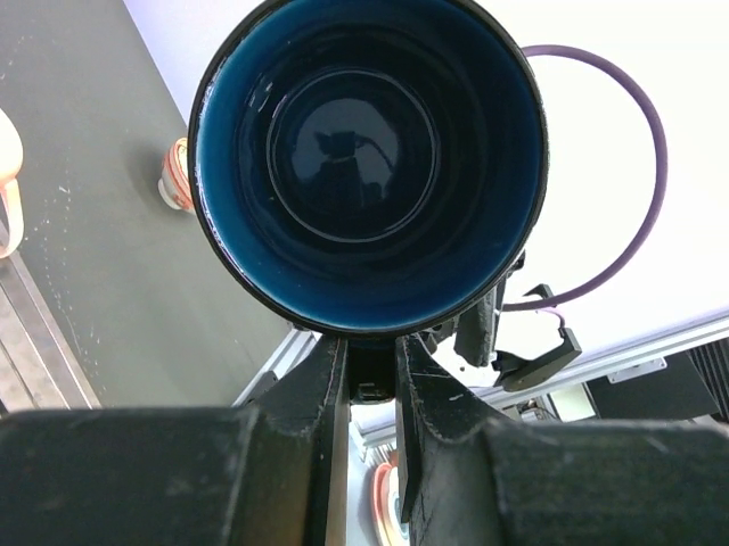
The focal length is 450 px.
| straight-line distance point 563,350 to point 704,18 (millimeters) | 579 |
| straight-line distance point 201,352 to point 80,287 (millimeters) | 175 |
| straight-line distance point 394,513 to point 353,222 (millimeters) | 838 |
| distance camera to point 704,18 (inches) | 26.3 |
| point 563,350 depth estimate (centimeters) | 50.0 |
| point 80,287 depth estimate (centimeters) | 43.2 |
